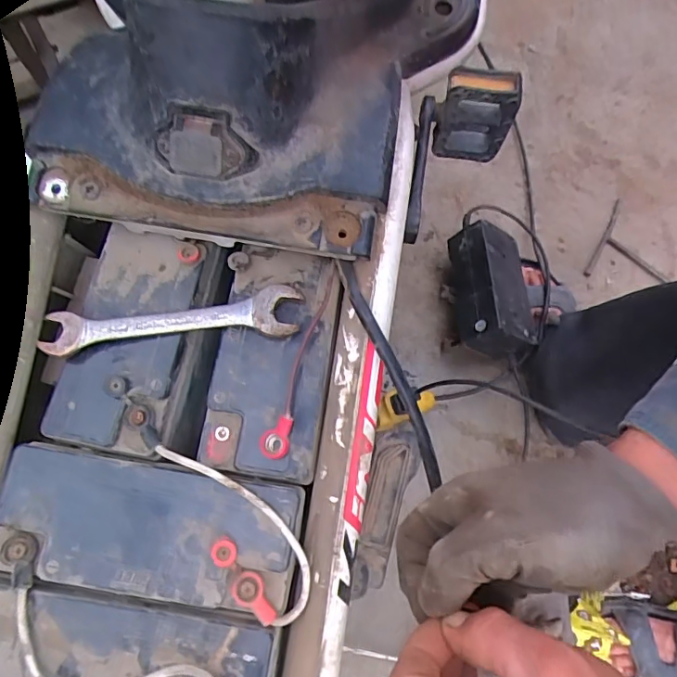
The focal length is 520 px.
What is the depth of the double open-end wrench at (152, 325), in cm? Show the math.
Edges: (36, 347), (295, 323)
True span parallel to the image plane ≈ 16.3 cm
Span in the image = sqrt((295 - 36)^2 + (347 - 323)^2) = 260 px
Depth = focal length * true span / span in the image = 520 * 16.3 / 260 = 32.6 cm
